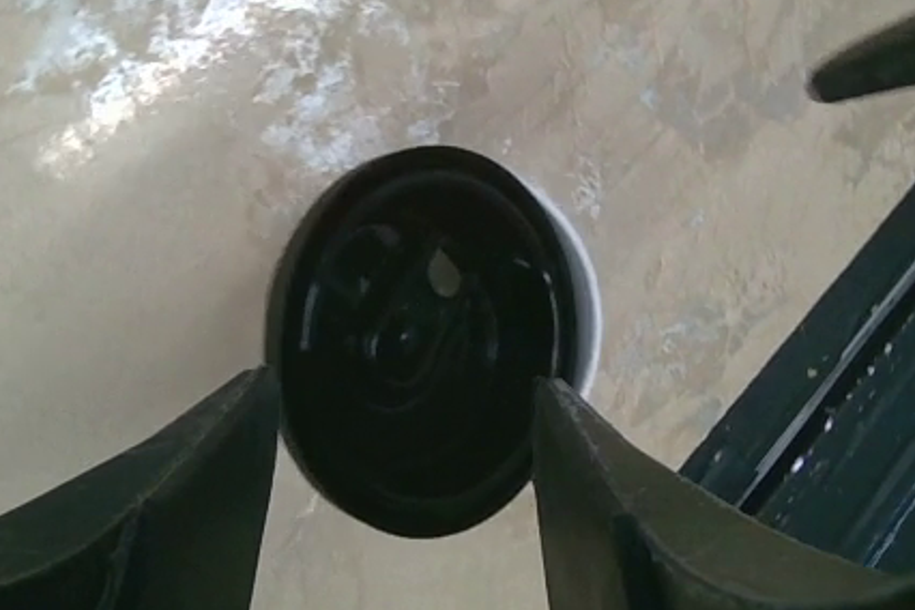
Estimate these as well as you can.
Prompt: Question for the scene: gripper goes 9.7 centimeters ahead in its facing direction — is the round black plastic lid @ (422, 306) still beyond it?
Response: No

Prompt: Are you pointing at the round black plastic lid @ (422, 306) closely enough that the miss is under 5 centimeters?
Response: Yes

